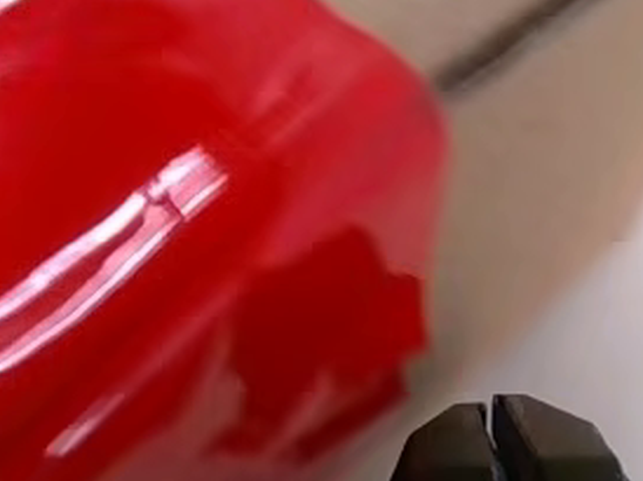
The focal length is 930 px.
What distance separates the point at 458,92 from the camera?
6.4cm

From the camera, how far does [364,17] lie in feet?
0.21

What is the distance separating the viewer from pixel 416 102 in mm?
61

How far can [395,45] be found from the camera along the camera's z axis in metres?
0.06

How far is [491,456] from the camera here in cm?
7.3

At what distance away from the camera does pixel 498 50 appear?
66 mm

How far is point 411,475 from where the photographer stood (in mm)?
71

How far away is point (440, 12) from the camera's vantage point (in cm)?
6.6
